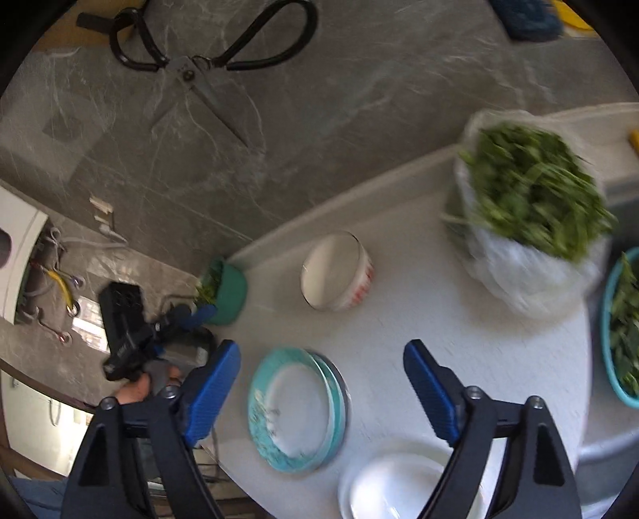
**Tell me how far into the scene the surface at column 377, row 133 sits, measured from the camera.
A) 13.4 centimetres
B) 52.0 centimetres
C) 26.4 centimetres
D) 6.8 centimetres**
C)

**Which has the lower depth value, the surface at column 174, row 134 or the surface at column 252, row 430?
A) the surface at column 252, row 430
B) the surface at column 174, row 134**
B)

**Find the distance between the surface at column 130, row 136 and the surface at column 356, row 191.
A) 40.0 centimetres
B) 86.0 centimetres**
A)

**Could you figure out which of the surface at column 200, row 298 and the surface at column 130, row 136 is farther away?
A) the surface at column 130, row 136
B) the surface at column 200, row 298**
B)

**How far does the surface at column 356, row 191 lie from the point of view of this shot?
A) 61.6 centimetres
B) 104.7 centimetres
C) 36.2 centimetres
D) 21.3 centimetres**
C)

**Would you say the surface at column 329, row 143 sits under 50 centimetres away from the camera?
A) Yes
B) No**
A)

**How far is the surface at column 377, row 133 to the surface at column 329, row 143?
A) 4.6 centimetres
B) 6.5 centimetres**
B)

